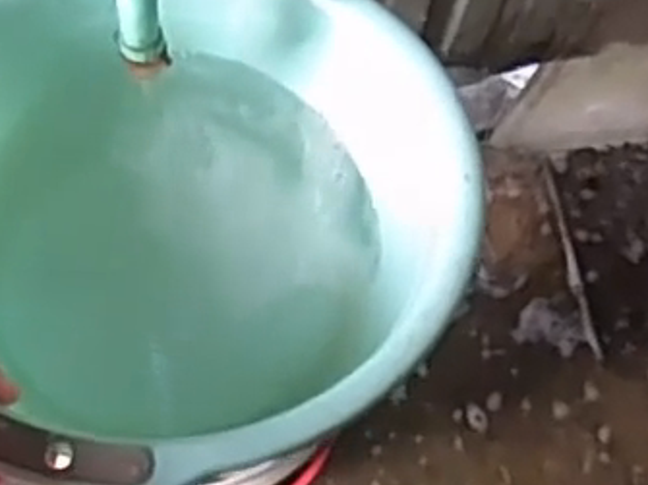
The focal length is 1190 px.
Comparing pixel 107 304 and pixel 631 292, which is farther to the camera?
pixel 631 292

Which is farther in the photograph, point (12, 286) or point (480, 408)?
point (480, 408)

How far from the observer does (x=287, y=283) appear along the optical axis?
2.343 feet

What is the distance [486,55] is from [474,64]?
0.050 feet

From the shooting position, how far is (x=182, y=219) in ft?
2.340

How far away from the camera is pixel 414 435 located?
1.315 metres

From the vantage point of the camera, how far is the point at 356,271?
0.714m

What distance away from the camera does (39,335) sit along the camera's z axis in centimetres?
67.3

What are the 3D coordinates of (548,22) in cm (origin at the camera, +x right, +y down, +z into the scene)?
(22.3, -22.0, 119.2)

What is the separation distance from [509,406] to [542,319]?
0.356ft

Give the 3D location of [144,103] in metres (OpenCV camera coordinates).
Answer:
(-0.109, -0.084, 0.713)

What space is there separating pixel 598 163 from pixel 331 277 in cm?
81.8

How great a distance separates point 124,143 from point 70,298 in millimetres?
99

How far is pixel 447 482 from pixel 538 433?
115 millimetres

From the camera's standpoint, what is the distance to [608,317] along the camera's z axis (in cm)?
137.6

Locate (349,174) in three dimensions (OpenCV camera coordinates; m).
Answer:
(0.015, -0.041, 0.720)

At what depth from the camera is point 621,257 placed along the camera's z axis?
54.49 inches

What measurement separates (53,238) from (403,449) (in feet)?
2.317

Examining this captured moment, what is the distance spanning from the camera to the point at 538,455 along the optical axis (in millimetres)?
1326

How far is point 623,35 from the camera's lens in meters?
1.264

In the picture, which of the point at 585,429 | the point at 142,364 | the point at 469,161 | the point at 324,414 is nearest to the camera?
the point at 324,414

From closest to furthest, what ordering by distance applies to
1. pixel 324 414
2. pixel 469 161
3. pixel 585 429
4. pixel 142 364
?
pixel 324 414
pixel 469 161
pixel 142 364
pixel 585 429
